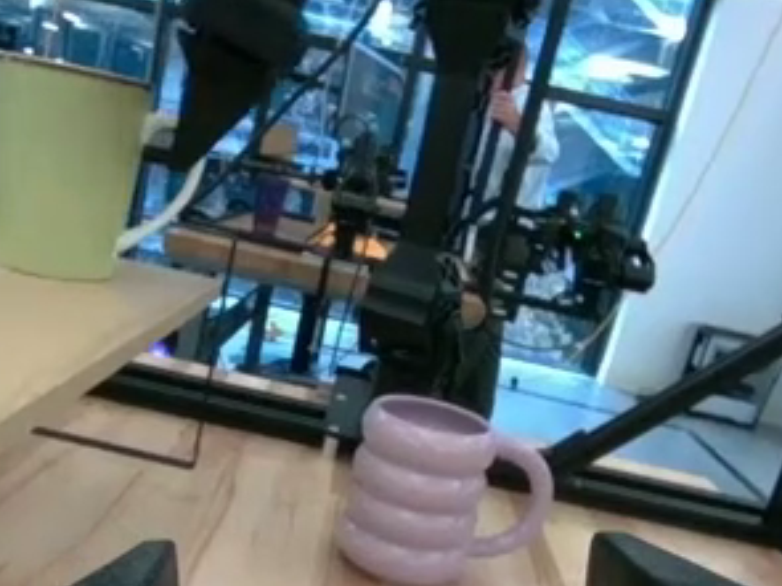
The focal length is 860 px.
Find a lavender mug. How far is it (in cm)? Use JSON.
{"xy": [430, 446], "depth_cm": 51.6}
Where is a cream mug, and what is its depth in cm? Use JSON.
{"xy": [70, 123], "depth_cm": 47.2}
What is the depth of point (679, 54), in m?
3.964
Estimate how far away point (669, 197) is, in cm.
410.5
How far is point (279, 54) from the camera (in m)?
0.414
